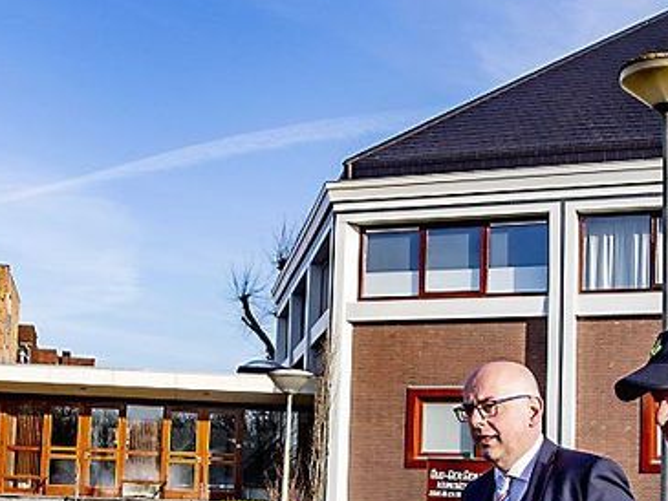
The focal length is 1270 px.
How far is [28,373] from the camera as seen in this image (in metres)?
31.0

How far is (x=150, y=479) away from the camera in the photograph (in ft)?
105

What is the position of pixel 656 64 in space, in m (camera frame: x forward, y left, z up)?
(8.77, -2.20, 1.26)

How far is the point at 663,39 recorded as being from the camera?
27794 mm

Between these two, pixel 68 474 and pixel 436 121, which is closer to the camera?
pixel 436 121

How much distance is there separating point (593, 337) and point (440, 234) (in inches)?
143

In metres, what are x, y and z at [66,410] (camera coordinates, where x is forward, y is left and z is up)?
(32.27, 6.81, -4.09)

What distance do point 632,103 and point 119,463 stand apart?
614 inches

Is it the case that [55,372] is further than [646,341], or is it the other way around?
[55,372]

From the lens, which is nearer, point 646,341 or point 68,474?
point 646,341

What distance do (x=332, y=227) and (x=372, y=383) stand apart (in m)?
3.66

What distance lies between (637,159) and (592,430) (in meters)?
4.97

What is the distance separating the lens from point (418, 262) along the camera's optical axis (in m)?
24.5

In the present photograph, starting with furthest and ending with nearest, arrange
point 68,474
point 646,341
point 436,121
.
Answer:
point 68,474, point 436,121, point 646,341

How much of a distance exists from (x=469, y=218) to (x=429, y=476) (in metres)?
4.93

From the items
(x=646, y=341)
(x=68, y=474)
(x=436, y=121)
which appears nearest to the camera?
(x=646, y=341)

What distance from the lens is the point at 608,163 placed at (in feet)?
75.9

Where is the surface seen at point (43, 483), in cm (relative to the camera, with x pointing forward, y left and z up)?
(3201, 739, -593)

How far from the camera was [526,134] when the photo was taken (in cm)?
2527

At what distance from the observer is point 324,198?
86.1 ft

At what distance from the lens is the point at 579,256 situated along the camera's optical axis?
2324 cm

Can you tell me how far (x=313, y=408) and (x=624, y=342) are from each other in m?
6.58

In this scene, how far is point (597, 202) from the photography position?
911 inches
